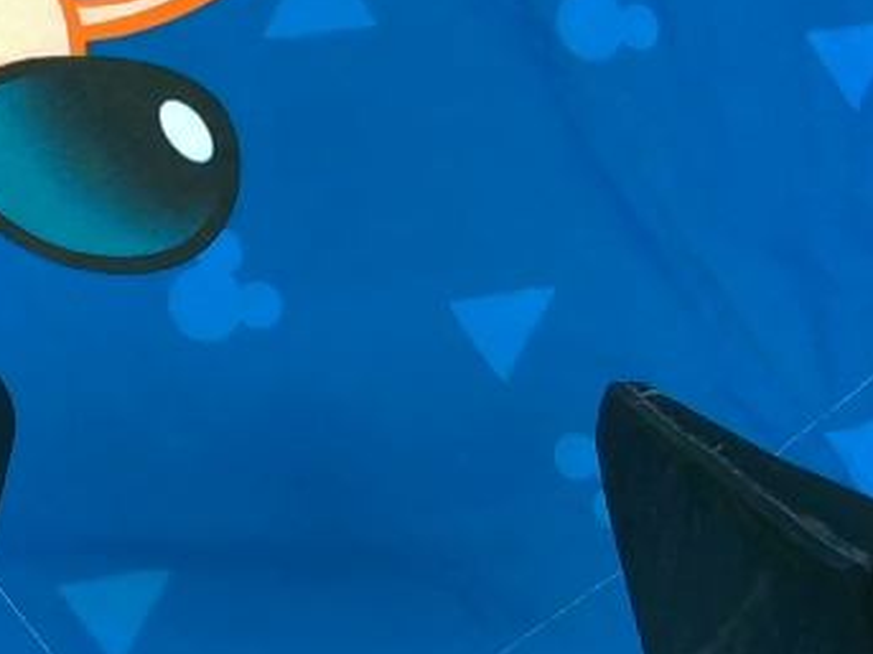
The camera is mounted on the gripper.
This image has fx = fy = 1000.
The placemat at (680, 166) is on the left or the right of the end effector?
Pretty sure it's right.
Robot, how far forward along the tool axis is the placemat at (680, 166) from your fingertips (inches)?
Roughly 6.3 inches ahead of the tips.
